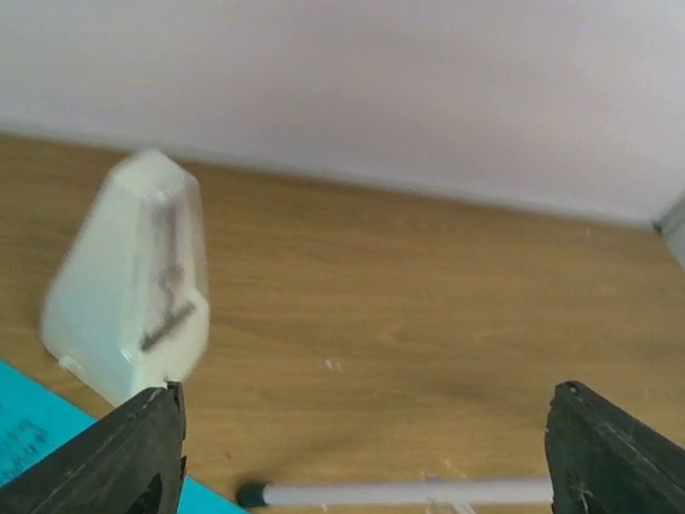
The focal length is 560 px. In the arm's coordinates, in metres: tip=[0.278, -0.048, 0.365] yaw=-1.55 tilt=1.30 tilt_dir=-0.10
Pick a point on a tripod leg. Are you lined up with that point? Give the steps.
Tripod leg: at (389, 492)
Spot straight below the gripper: below the picture
Gap right in the picture ≈ 0.117 m
Gap up in the picture ≈ 0.093 m
Picture right, in the arm's axes = (cos(yaw), sin(yaw)) = (cos(-1.55), sin(-1.55)) = (0.021, -1.000)
Picture up, in the arm's axes = (-sin(yaw), cos(yaw)) = (1.000, 0.021)
Move = gap right * picture right + gap up * picture up = 0.117 * (0.021, -1.000) + 0.093 * (1.000, 0.021) = (0.095, -0.115) m
New position = tip + move = (0.278, -0.048) + (0.095, -0.115) = (0.373, -0.163) m
Length of the move = sqrt(0.095^2 + (-0.115)^2) = 0.149 m
Lined up (within 0.02 m)? 0.149 >= 0.02, so no
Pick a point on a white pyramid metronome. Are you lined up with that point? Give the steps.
White pyramid metronome: at (132, 278)
Spot straight below the gripper: below the picture
Gap right in the picture ≈ -0.069 m
Gap up in the picture ≈ 0.187 m
Picture right, in the arm's axes = (cos(yaw), sin(yaw)) = (cos(-1.55), sin(-1.55)) = (0.021, -1.000)
Picture up, in the arm's axes = (-sin(yaw), cos(yaw)) = (1.000, 0.021)
Move = gap right * picture right + gap up * picture up = -0.069 * (0.021, -1.000) + 0.187 * (1.000, 0.021) = (0.186, 0.073) m
New position = tip + move = (0.278, -0.048) + (0.186, 0.073) = (0.464, 0.025) m
Length of the move = sqrt(0.186^2 + 0.073^2) = 0.200 m
Lined up (within 0.02 m)? 0.200 >= 0.02, so no
